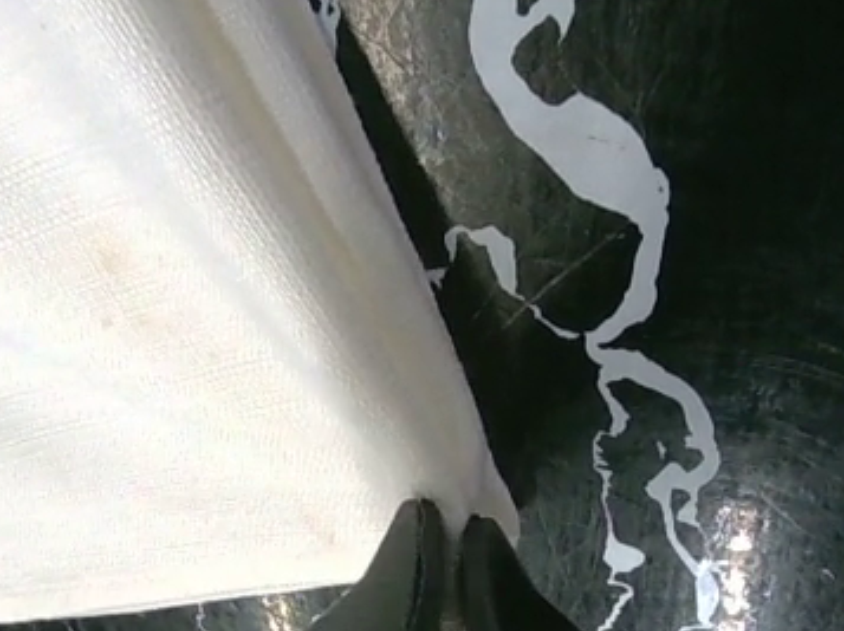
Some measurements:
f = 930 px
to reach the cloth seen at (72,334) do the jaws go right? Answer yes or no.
No
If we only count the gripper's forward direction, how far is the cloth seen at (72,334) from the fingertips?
~0.030 meters
